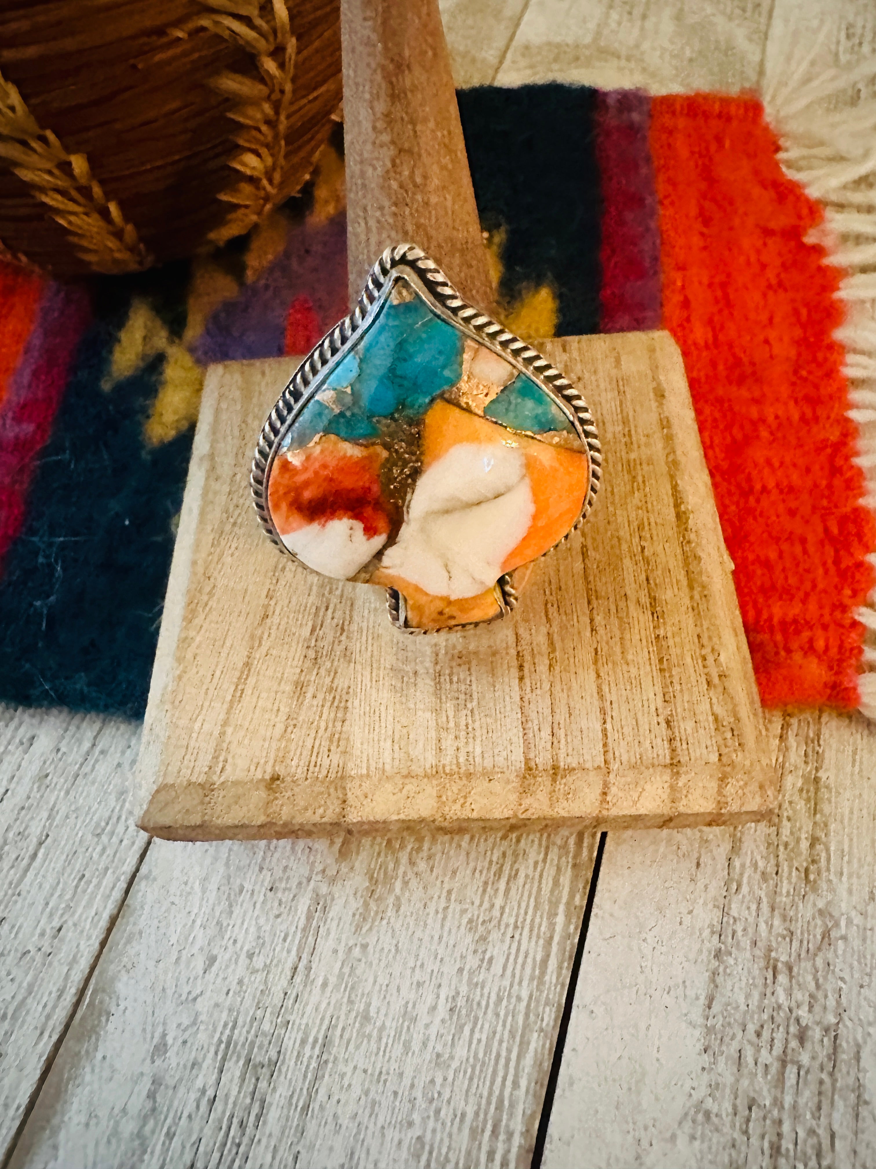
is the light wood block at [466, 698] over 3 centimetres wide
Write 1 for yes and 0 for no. 1
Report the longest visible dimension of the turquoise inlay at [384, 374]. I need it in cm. Approximately 2.0 centimetres
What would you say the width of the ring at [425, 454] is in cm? Approximately 3.5 centimetres
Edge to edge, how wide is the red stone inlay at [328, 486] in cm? Approximately 1.2 centimetres
